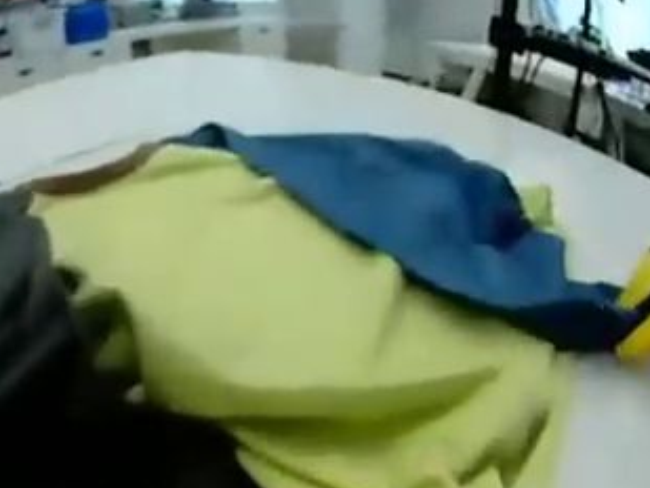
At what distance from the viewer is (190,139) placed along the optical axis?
371 millimetres

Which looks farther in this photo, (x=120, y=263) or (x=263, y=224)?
(x=263, y=224)

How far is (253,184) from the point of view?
303 millimetres

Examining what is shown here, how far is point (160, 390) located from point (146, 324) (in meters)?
0.018

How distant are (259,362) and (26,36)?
96.34 inches

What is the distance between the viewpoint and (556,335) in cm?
19.1

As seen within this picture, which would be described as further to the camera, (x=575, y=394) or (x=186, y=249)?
(x=186, y=249)

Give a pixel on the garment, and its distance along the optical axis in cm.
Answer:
(306, 329), 18.5 cm

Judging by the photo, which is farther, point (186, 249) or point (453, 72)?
point (453, 72)

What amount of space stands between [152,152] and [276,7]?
176.72 inches

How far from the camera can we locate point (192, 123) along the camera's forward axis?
449 millimetres

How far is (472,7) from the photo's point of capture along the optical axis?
382.3 cm

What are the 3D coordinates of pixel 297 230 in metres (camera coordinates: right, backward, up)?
(-0.015, -0.255, 0.008)

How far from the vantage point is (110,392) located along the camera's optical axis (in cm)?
10.6

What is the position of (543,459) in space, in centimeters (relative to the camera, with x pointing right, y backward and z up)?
(8.6, -13.7, -7.2)

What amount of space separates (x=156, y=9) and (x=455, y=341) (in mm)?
5192

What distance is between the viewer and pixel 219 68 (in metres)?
0.774

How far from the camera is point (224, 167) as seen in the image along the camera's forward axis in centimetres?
32.7
